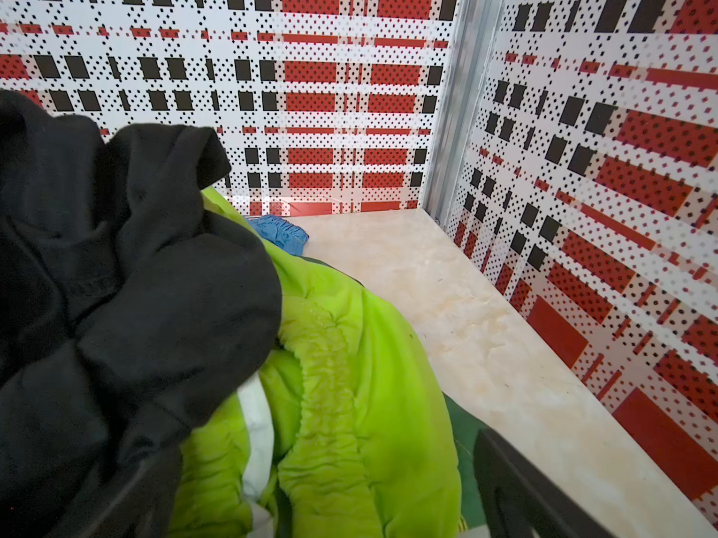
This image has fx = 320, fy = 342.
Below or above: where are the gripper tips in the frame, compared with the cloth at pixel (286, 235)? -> In the frame, the gripper tips are below the cloth at pixel (286, 235).
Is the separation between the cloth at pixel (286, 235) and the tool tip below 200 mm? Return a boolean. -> False
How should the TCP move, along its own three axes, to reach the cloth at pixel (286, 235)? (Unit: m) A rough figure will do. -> Shift 0.05 m to the left, 0.05 m down and 0.30 m forward.
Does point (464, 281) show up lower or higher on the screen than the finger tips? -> Point (464, 281) is higher in the photo.
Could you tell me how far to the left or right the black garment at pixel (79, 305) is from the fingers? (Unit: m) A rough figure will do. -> My estimate is 0.08 m to the left.
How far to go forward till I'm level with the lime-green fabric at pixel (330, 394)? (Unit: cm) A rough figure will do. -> Close to 4 cm.
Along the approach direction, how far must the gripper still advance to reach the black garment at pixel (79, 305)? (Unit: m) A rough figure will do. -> Roughly 0.03 m ahead of the tips.
